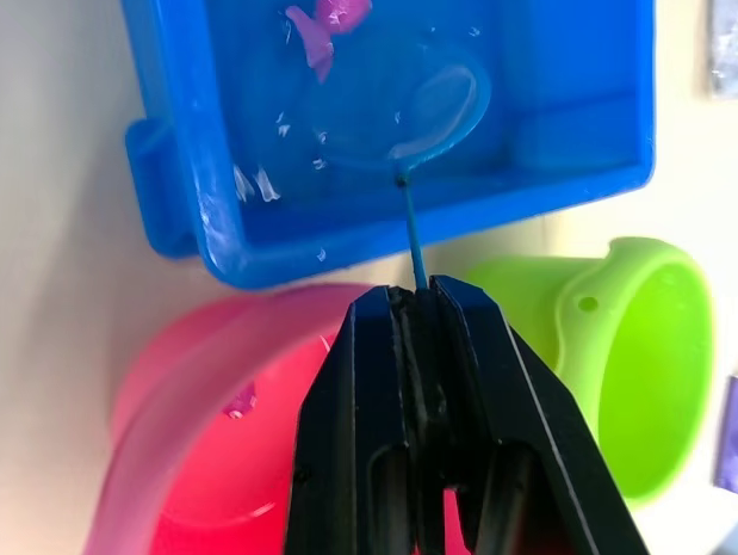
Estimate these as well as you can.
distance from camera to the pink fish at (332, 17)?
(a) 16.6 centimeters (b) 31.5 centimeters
(a) 16.6 centimeters
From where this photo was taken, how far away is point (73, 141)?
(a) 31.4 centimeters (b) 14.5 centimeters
(b) 14.5 centimeters
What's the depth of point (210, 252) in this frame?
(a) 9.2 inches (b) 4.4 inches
(b) 4.4 inches
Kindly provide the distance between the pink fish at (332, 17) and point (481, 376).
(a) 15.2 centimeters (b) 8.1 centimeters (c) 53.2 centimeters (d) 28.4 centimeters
(a) 15.2 centimeters
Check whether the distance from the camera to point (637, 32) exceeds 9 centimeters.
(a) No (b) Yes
(b) Yes
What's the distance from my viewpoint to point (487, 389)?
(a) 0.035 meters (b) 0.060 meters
(b) 0.060 meters
